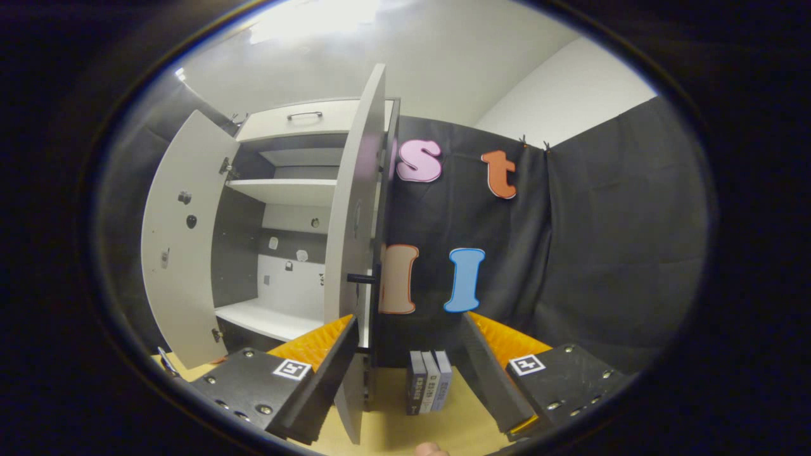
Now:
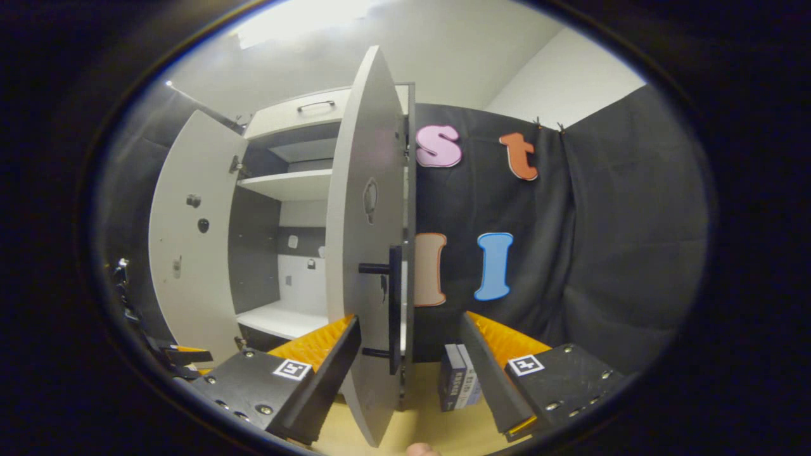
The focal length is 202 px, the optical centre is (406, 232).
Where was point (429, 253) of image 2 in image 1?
[400, 264]
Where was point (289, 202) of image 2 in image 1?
[272, 205]
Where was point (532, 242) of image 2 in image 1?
[505, 259]
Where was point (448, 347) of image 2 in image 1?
[413, 353]
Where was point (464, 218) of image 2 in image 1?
[438, 233]
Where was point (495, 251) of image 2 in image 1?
[466, 265]
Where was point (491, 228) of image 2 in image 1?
[465, 243]
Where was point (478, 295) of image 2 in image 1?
[447, 307]
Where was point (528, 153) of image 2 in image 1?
[509, 171]
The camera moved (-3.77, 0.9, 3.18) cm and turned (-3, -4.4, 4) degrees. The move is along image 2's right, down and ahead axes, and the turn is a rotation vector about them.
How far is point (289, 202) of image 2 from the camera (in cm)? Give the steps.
Match in image 1: (272, 205)
Lens distortion: too large to triangulate
Depth by eye: about 69.9 cm
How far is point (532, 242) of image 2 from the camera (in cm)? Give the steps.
Match in image 1: (505, 259)
Lens distortion: too large to triangulate
Depth by eye: about 72.2 cm
